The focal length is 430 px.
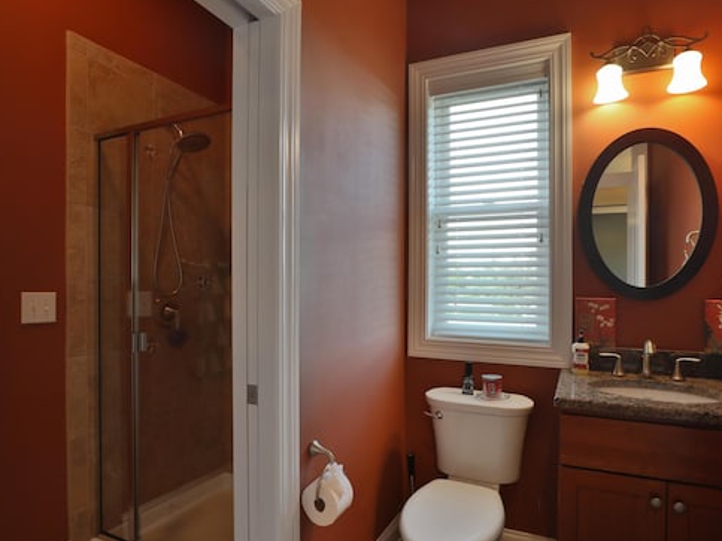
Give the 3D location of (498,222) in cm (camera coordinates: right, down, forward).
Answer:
(70, -24, 212)

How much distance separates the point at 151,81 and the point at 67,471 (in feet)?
6.27

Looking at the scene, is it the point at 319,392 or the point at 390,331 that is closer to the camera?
the point at 319,392

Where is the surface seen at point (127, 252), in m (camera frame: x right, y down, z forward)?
(-1.12, -0.08, 2.16)

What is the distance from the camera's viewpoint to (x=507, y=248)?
2100 mm

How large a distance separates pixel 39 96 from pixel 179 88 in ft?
2.31

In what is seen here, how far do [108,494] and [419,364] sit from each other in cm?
161

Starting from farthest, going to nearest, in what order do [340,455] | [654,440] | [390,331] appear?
[390,331]
[340,455]
[654,440]

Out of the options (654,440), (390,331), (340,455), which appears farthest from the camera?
(390,331)

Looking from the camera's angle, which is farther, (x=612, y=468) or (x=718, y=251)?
(x=718, y=251)

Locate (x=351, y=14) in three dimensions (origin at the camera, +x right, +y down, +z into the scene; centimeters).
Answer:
(-3, -104, 178)

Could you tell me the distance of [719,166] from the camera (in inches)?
68.3

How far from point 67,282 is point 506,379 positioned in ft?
6.72

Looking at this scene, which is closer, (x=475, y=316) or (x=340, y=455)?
(x=340, y=455)

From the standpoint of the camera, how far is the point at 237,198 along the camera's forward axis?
1396mm

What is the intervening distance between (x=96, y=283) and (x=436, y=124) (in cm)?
185

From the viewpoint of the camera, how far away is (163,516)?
81.7 inches

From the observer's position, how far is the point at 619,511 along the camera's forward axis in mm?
1346

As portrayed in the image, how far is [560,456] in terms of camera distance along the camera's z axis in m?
1.44

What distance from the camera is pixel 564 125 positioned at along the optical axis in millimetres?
1960

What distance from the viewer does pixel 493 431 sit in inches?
70.9

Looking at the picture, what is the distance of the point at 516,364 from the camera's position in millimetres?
2018

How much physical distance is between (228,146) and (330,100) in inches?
25.6
